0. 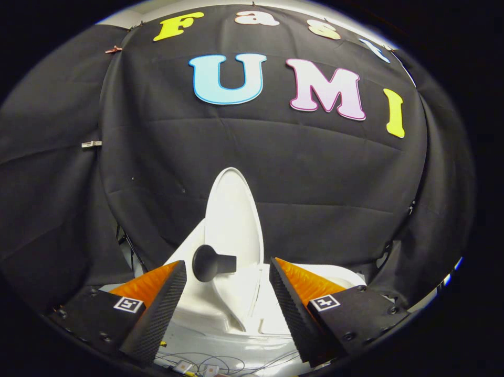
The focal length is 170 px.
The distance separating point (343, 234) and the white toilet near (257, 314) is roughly sixty-nine centimetres.
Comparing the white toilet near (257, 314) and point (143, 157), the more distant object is point (143, 157).
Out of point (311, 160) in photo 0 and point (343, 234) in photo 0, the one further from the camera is point (343, 234) in photo 0.
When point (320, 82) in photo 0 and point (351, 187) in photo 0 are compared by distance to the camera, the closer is point (320, 82) in photo 0.
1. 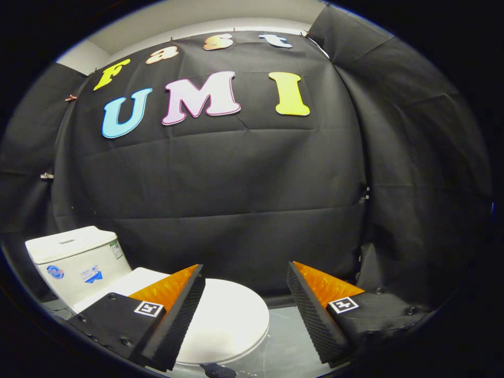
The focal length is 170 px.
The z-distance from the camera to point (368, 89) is fifty-four centimetres.
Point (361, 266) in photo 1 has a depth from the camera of sixty-eight centimetres.
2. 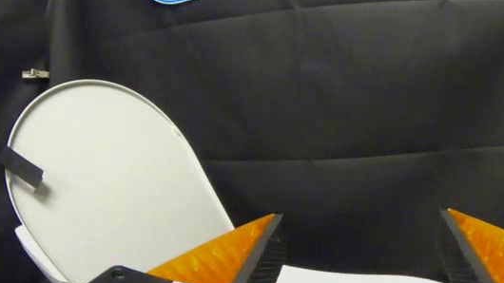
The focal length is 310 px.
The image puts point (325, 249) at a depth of seventy-eight centimetres.
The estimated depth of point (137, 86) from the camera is eighty-eight centimetres.
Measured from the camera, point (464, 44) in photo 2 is fifty-one centimetres away.
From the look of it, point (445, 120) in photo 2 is fifty-seven centimetres from the camera.
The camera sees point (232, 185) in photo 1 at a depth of sixty-eight centimetres.
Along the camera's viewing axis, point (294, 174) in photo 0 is seventy-three centimetres out.
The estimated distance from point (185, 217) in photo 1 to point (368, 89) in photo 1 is one hundred ten centimetres.
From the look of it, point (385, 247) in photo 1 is fifty-six centimetres from the camera.
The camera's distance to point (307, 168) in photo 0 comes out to seventy-two centimetres.
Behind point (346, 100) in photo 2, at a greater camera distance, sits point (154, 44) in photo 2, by seventeen centimetres.
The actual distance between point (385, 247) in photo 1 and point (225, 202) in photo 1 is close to seventy-six centimetres.
